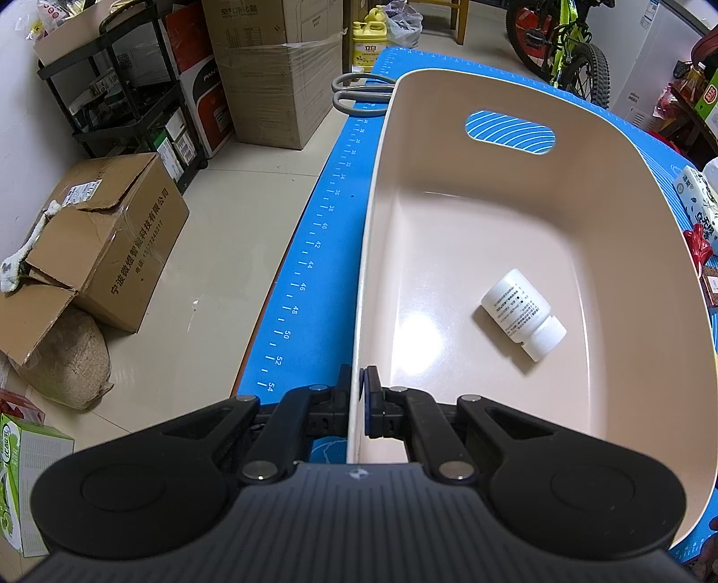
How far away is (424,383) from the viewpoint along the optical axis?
0.218 metres

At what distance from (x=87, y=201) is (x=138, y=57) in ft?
1.402

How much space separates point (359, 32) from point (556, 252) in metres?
1.297

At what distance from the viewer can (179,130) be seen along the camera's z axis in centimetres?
78.4

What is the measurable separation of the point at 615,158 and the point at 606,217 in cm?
5.3

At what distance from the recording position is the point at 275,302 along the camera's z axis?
243mm

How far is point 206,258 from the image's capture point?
0.793 meters

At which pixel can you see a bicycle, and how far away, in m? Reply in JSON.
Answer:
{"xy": [570, 49], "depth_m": 0.684}

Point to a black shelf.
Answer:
(117, 90)

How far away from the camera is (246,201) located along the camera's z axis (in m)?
0.881

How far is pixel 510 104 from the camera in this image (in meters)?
0.213

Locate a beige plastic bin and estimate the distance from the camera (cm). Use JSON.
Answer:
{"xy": [628, 189], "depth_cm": 19.4}

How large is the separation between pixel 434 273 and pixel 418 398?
0.556 ft

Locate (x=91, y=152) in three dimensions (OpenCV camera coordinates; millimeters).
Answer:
(-813, -427, 702)

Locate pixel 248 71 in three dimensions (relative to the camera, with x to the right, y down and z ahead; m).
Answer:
(-0.305, -0.609, 0.736)

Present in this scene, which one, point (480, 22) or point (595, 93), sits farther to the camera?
point (480, 22)

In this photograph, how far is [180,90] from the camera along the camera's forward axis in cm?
70.1

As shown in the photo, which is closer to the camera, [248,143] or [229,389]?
[229,389]

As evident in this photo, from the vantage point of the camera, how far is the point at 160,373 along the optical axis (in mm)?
655

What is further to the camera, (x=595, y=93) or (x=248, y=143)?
(x=248, y=143)

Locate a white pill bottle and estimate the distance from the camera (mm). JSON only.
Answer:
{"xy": [523, 314], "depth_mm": 211}
